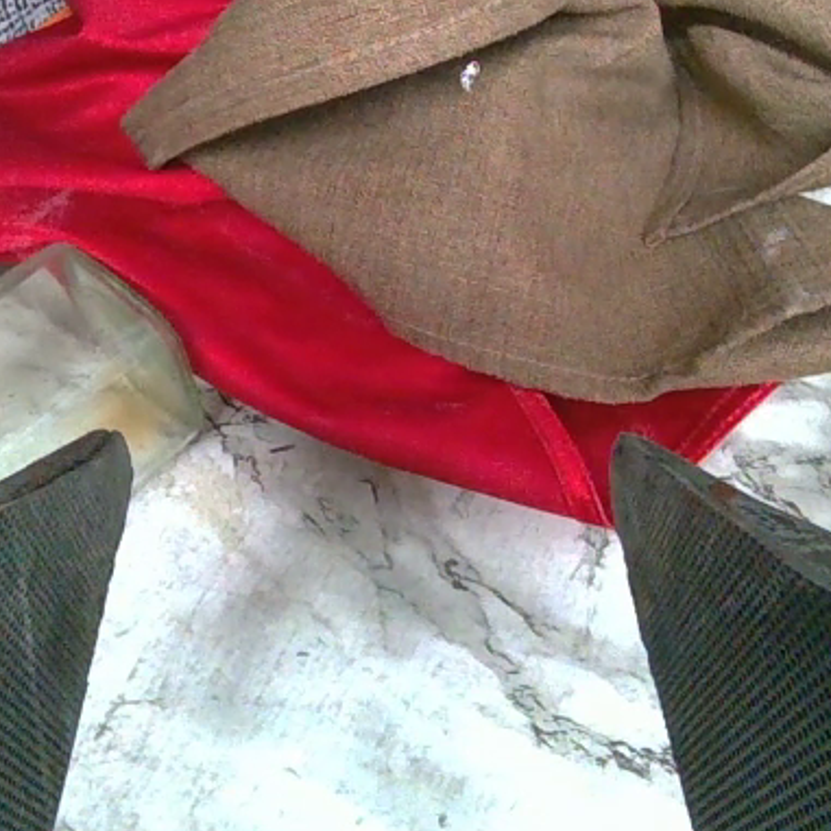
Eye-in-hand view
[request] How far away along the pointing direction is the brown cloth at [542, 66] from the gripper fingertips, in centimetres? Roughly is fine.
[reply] ~14 centimetres
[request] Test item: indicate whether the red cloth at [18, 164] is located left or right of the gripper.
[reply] Left
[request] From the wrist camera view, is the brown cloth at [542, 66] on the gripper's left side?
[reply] No
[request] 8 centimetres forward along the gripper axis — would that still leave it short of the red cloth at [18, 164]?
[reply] Yes
